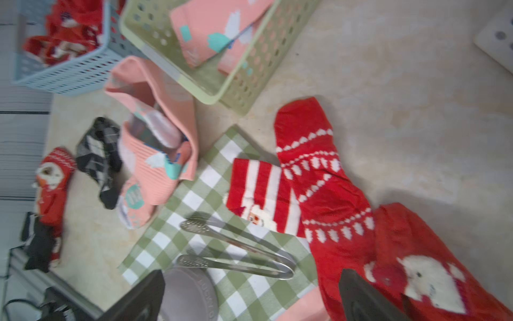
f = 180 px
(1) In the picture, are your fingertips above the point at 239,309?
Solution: yes
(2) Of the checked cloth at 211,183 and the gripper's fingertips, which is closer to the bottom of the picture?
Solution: the gripper's fingertips
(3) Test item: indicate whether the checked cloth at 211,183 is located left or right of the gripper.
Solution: left
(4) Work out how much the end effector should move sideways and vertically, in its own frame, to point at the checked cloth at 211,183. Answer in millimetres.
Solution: 64 mm left, then 48 mm down
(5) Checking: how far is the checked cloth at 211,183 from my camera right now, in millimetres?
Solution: 268 mm
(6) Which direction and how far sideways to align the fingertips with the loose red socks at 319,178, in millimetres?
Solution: 80 mm right
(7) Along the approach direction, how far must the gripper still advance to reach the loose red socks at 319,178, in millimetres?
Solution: 130 mm
